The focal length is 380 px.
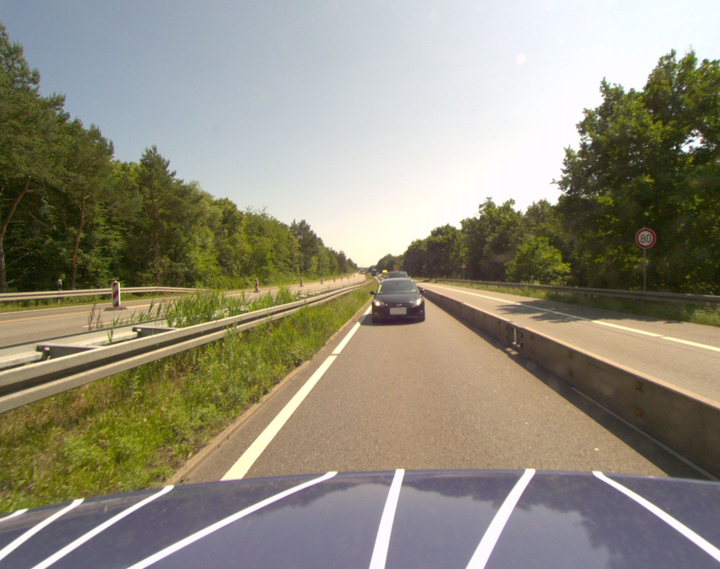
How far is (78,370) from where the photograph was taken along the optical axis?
4.00 meters

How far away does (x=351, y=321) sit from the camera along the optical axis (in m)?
14.2

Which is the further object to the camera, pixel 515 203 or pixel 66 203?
pixel 515 203

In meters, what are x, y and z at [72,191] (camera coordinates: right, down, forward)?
(-18.33, -6.05, 27.08)

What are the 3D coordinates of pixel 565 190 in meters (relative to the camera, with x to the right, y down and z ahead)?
(11.01, -4.98, 19.30)

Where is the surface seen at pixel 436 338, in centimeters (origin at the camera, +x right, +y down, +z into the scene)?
(203, 138, 978)

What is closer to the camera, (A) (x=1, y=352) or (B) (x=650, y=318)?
(A) (x=1, y=352)

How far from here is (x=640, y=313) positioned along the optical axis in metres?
12.4

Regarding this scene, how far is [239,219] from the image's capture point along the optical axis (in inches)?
2645

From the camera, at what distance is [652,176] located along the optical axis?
1579 centimetres

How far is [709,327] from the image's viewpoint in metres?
9.46

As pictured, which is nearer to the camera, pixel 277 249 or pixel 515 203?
pixel 515 203

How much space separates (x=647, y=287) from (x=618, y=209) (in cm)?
488

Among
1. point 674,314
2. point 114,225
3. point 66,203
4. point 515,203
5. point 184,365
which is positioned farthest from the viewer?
point 515,203

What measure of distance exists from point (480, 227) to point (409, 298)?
187 ft

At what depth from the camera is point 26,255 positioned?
2469 cm

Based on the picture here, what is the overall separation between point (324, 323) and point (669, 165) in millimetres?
15051

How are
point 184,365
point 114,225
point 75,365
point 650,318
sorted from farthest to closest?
point 114,225 → point 650,318 → point 184,365 → point 75,365

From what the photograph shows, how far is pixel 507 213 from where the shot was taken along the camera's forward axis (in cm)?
6514

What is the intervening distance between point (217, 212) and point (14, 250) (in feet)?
60.3

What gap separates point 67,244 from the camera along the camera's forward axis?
94.3 feet

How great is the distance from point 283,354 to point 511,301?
17.0 metres

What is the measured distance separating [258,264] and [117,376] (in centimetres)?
6425
